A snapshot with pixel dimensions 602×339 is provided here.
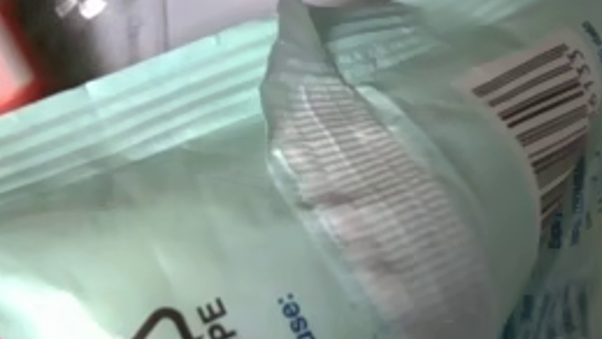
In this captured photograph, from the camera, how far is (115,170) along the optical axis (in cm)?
9.5

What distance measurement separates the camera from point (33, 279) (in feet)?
0.293

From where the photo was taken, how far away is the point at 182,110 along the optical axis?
0.311 feet

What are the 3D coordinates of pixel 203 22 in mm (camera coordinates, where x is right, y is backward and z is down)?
(-13, -107, -20)

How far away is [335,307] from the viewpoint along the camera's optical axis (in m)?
0.085

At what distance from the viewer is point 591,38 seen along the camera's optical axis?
10.5 centimetres

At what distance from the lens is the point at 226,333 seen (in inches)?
3.27

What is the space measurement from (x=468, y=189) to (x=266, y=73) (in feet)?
0.095

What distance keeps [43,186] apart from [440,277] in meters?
0.050

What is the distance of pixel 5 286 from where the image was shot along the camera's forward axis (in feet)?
0.296

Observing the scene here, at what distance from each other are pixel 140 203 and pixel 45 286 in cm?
1.5

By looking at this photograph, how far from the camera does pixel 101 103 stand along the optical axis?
0.095 metres

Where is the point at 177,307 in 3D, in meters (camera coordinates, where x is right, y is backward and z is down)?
(-0.014, -0.085, 0.016)

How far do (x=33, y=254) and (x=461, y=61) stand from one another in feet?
0.193

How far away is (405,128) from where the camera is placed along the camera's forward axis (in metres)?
0.093

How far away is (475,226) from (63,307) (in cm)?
5.0

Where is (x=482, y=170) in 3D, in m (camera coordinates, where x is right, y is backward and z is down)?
(0.023, -0.094, 0.000)

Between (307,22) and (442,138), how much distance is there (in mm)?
23
